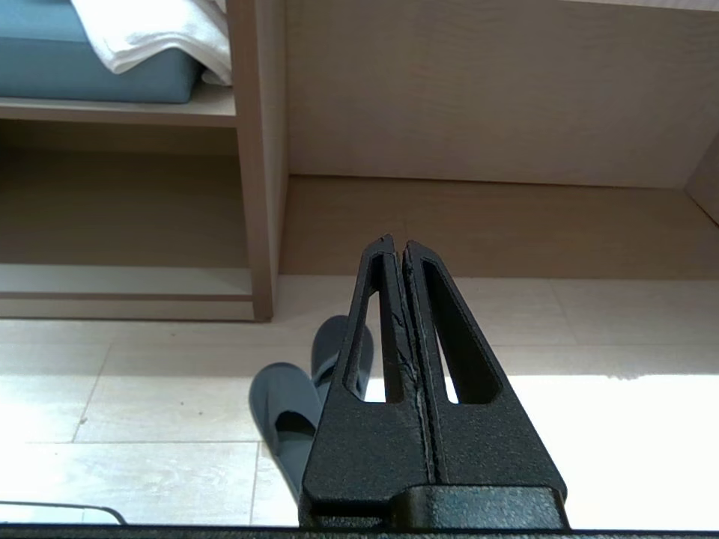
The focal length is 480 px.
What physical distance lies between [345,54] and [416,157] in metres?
0.335

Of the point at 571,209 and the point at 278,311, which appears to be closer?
the point at 278,311

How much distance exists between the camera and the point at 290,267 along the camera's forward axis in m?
1.075

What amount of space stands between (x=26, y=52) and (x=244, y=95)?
28.9 cm

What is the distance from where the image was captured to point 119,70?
24.60 inches

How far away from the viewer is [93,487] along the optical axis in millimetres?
708

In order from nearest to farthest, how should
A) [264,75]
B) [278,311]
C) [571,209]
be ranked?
[264,75], [278,311], [571,209]

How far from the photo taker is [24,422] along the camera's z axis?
2.538ft

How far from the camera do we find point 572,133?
128.6 centimetres

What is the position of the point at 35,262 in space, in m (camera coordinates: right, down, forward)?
(-0.627, -0.014, 0.926)

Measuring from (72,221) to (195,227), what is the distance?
0.260 meters

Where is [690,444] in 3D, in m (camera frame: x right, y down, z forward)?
(0.575, 0.304, 0.827)

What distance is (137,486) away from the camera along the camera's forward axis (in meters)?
0.714

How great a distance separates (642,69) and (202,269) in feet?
3.744

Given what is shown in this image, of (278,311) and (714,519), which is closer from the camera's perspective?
(714,519)

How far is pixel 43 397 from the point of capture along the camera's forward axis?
2.654 ft

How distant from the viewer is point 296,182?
51.36 inches

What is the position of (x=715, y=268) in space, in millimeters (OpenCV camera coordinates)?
(881, -3, 1182)

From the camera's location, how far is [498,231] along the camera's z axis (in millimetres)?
1219

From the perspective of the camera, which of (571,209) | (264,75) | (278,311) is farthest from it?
(571,209)

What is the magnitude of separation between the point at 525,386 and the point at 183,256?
706 millimetres

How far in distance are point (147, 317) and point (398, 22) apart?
2.703ft
